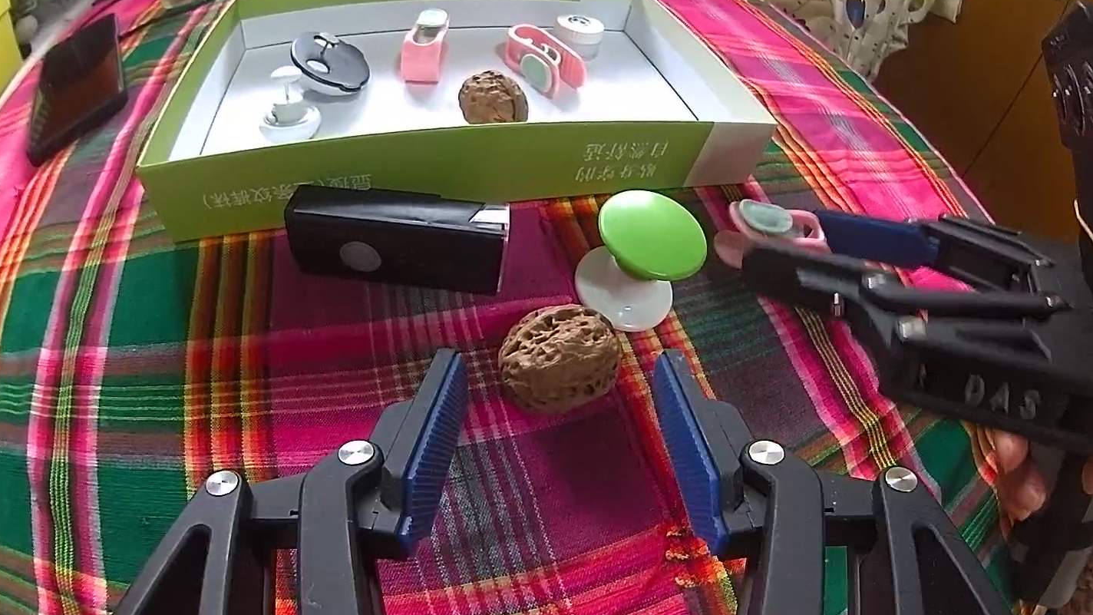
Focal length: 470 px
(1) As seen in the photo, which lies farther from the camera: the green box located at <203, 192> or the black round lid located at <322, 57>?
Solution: the black round lid
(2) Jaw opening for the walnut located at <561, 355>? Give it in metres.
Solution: about 0.030 m
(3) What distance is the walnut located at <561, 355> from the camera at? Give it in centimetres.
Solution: about 10.8 cm
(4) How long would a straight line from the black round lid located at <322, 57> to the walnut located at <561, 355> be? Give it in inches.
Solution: about 6.7 in
